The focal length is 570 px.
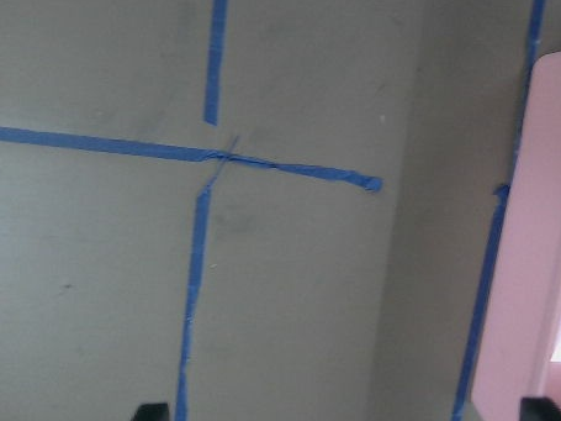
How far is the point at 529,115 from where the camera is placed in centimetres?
43.5

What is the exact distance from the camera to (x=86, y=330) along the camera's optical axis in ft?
1.445

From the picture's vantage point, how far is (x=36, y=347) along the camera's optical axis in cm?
43.9

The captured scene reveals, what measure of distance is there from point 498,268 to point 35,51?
38.4 centimetres

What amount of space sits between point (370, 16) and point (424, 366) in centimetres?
28.7

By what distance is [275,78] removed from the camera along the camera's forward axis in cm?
41.4

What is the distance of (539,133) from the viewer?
1.371 ft

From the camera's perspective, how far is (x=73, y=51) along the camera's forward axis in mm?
394

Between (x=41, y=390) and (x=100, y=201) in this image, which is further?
(x=41, y=390)

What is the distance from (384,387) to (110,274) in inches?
9.56

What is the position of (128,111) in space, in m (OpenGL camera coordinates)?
(-0.107, 0.070, -0.407)

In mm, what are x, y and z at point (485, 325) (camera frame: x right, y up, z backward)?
(172, -96, -477)

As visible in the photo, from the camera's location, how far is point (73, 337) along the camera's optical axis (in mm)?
441

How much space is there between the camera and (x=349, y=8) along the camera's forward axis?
0.408 metres

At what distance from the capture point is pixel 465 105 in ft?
1.427

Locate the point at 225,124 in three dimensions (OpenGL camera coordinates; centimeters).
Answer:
(-4.0, 6.3, -41.7)

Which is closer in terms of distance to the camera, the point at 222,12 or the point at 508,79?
the point at 222,12

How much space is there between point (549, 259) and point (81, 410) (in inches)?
14.50

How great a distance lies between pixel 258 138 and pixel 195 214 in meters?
0.073

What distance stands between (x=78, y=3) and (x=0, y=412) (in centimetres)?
31.2

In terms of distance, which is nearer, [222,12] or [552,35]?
[222,12]
